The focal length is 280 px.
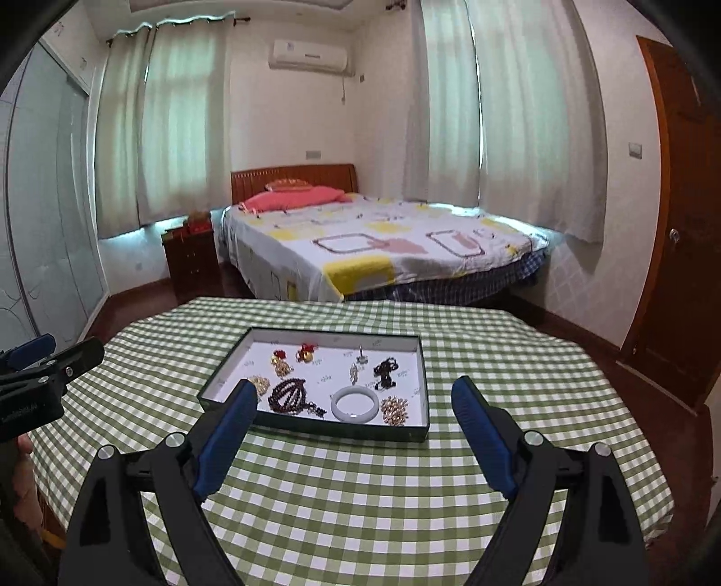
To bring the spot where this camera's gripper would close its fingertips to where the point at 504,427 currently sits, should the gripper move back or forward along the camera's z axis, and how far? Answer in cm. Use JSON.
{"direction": "back", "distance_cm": 5.0}

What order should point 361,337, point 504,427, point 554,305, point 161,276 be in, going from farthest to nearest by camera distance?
point 161,276
point 554,305
point 361,337
point 504,427

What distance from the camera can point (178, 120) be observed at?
166.5 cm

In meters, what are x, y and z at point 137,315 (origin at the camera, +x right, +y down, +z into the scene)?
(-1.737, 0.049, 1.729)

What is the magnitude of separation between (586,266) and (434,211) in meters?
1.097

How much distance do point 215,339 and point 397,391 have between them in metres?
0.403

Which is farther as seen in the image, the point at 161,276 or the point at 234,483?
the point at 161,276

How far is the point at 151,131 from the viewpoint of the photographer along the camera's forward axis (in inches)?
59.70

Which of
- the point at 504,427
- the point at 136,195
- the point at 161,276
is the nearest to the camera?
the point at 504,427

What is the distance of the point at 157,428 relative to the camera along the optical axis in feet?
1.059

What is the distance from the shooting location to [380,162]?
251.6cm

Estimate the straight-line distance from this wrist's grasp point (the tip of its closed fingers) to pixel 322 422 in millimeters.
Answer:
223

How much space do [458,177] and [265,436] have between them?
6.475ft

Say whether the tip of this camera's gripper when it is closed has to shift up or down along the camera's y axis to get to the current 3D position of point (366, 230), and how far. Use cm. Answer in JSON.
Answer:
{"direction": "up", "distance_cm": 38.6}

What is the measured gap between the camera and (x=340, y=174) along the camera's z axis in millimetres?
2811

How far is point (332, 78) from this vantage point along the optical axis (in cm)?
228.6

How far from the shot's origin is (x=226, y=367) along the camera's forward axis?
43.9 centimetres

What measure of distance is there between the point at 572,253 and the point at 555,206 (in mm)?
296

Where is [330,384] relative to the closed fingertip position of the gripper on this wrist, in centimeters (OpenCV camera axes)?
(-3.6, 8.4, 30.4)

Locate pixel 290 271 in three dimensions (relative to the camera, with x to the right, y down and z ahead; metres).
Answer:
(-0.210, -0.130, 0.911)

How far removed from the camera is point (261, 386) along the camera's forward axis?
0.419 metres

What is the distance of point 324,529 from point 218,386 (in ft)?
0.950

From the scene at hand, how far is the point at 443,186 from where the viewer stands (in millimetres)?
1852

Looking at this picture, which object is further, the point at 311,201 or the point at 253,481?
the point at 311,201

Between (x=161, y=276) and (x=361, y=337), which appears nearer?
(x=361, y=337)

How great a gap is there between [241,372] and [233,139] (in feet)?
8.485

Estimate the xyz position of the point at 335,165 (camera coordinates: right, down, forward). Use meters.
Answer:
(-0.188, -1.584, 2.747)
